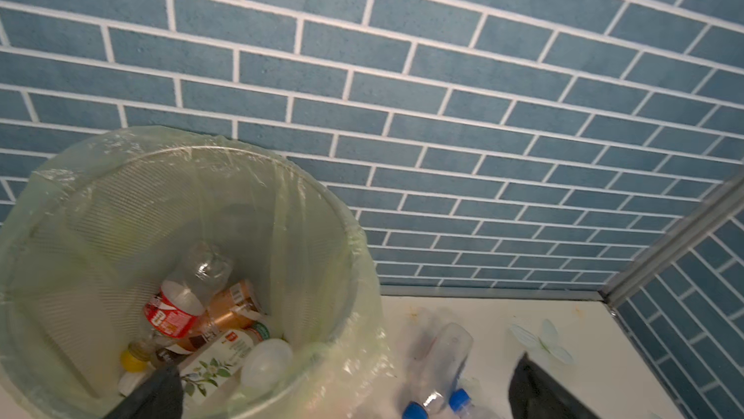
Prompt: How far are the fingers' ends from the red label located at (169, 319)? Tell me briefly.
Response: That's about 382 mm.

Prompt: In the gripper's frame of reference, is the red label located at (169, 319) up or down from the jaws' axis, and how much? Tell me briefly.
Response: Move the gripper 227 mm down.

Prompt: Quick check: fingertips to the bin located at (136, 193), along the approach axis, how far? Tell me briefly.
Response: Around 248 mm to go.

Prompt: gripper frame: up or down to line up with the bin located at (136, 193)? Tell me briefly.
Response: It's down in the gripper's frame.

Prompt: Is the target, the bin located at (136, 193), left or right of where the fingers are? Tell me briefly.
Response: Going by the photo, left.

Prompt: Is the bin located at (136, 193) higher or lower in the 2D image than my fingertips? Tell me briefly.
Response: The bin located at (136, 193) is higher in the 2D image.

